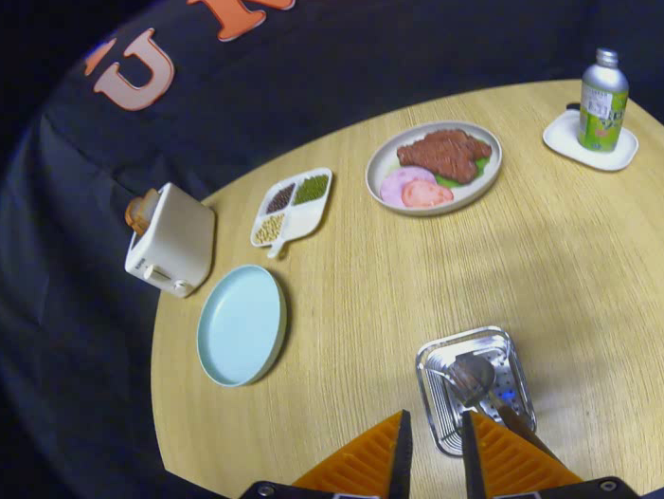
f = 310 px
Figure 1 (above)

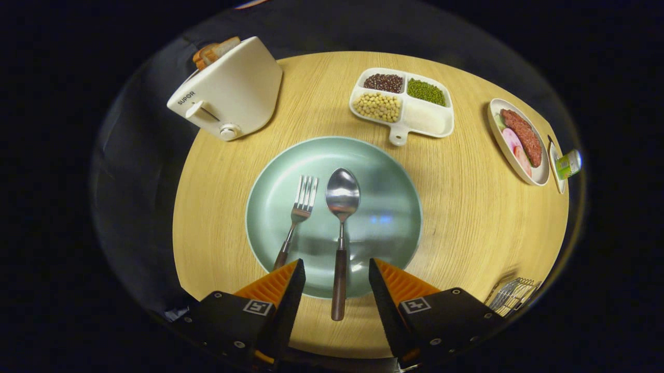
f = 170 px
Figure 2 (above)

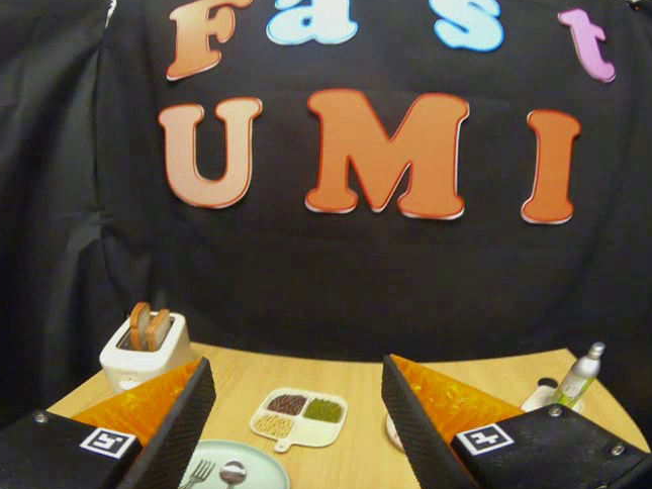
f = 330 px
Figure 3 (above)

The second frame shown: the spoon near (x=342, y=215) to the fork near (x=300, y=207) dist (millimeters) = 54
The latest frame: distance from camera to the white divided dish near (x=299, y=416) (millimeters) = 526
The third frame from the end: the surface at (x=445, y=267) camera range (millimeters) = 338
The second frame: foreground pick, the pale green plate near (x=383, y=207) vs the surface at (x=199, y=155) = pale green plate near (x=383, y=207)
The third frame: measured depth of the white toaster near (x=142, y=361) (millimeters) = 432
